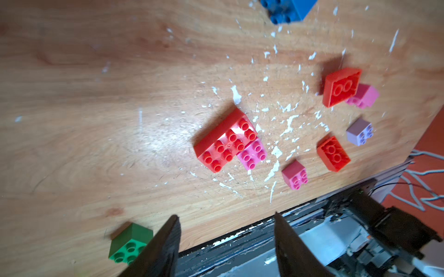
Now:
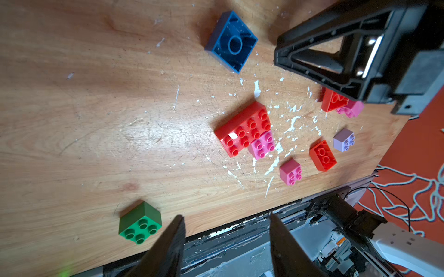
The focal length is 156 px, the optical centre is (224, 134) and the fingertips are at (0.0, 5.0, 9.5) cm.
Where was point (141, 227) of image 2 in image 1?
[129, 251]
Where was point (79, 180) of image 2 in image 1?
[60, 213]
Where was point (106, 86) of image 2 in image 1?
[59, 122]
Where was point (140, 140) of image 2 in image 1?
[112, 168]
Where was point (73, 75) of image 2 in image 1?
[22, 117]
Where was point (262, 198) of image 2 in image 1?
[266, 204]
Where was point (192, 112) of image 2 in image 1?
[163, 132]
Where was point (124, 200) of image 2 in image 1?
[111, 224]
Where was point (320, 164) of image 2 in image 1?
[330, 164]
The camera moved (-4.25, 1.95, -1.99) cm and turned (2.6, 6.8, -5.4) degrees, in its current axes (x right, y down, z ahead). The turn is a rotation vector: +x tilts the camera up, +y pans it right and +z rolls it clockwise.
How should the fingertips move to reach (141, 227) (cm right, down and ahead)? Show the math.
Match in image 1: (129, 251)
Lens distortion: small
Corrected for the turn = (129, 251) rotated by (-2.6, -6.8, 5.4) degrees = (84, 262)
Disparity in x = 84 - 141 = -57 px
Pixels from centre = 84 - 224 = -140 px
Depth = (focal length × move right - pixels from centre × move ahead) / disparity = (156 × (-4.25) - (-140) × (-1.99)) / (-57) = (-663 - 278.6) / (-57) = -941.6 / (-57) = 16.5 cm
Right of the camera ≈ -8.8 cm
Down from the camera ≈ 9.3 cm
Offset = (right, down, depth) - fingertips = (-8.8, 9.3, 16.5) - (0.0, 5.0, 9.5) = (-8.8, 4.3, 7.0) cm
Would the fingertips close on that exact spot? no
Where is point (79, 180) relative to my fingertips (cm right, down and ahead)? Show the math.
Match in image 1: (60, 213)
Lens distortion: small
Corrected for the turn = (60, 213) rotated by (-2.6, -6.8, 5.4) degrees = (1, 216)
Disparity in x = 1 - 79 = -78 px
Pixels from centre = 1 - 224 = -223 px
Depth = (focal length × move right - pixels from centre × move ahead) / disparity = (156 × (-4.25) - (-223) × (-1.99)) / (-78) = (-663 - 443.77) / (-78) = -1106.77 / (-78) = 14.2 cm
Right of the camera ≈ -13.3 cm
Down from the camera ≈ 4.0 cm
Offset = (right, down, depth) - fingertips = (-13.3, 4.0, 14.2) - (0.0, 5.0, 9.5) = (-13.3, -1.0, 4.7) cm
Would the fingertips close on that exact spot? no
